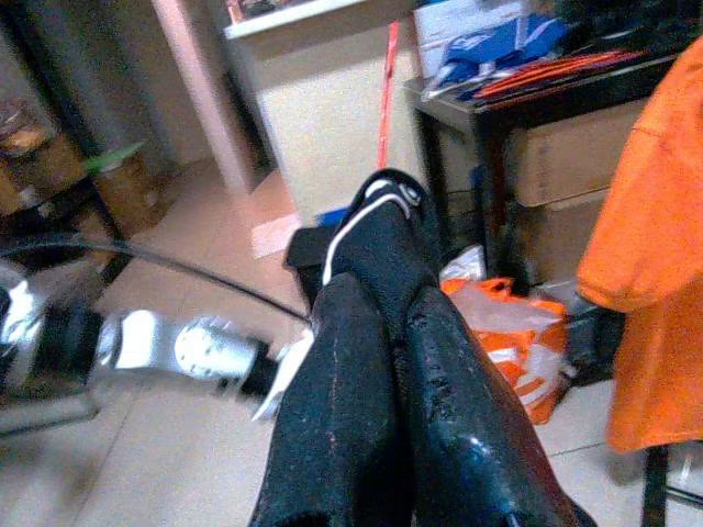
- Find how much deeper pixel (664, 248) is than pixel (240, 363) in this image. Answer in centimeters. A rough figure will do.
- 15 cm
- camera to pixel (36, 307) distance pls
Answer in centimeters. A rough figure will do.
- 33 cm
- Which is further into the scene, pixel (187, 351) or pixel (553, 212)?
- Pixel (553, 212)
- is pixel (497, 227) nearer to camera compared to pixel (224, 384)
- Nope
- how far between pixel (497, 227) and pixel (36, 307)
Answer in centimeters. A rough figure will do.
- 95 cm
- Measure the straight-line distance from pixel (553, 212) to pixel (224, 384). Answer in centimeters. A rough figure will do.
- 89 cm
